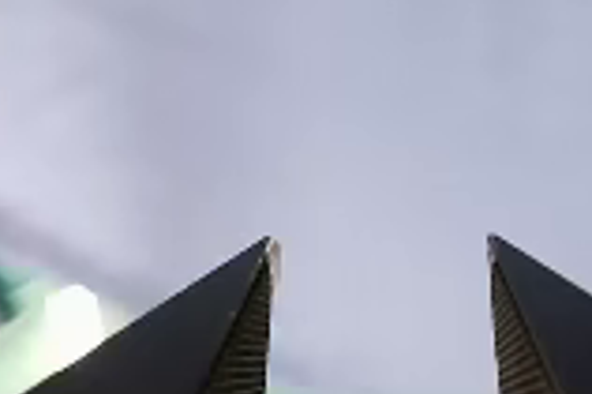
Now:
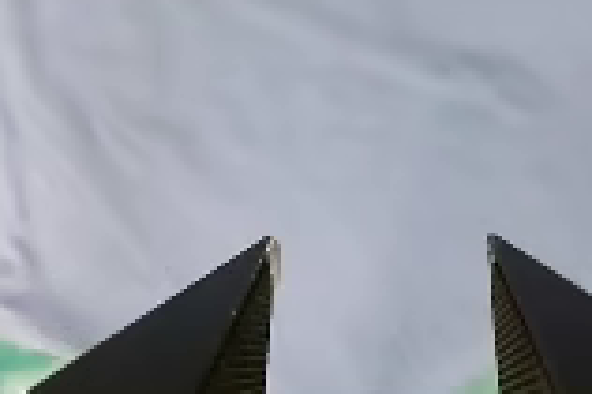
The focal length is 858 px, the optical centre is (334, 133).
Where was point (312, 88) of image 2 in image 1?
[336, 160]
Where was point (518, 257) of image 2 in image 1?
on the gripper
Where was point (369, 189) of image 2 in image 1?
[382, 257]
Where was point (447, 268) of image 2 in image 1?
[450, 337]
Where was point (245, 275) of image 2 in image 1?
on the gripper
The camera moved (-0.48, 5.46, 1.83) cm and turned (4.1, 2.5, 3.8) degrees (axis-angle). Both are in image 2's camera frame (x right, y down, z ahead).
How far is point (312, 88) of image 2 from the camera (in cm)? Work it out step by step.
In image 1: (336, 160)
Lens distortion: small
Without the rotation = (336, 160) rotated by (-4.1, -2.5, -3.8) degrees = (302, 223)
Disparity in y = 223 - 88 = 135 px
Pixels from centre = 223 - 133 = 90 px
Depth = (focal length * move down - pixels from centre * move ahead) / disparity = (858 * 5.46 - 90 * 1.83) / 135 = (4684.68 - 164.7) / 135 = 4519.98 / 135 = 33.5 cm
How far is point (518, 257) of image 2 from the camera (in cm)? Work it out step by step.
In image 1: it moves with the camera, so can't triangulate
Depth by eye ~ 16.1 cm
